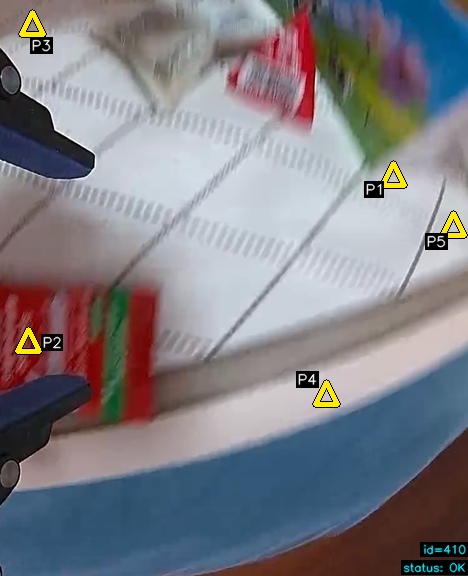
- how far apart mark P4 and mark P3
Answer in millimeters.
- approximately 306 millimeters
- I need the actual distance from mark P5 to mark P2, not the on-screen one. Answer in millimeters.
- approximately 261 millimeters
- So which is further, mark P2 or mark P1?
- mark P1
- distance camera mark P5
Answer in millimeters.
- approximately 226 millimeters
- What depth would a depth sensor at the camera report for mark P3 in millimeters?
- approximately 201 millimeters
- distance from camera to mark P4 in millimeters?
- approximately 174 millimeters
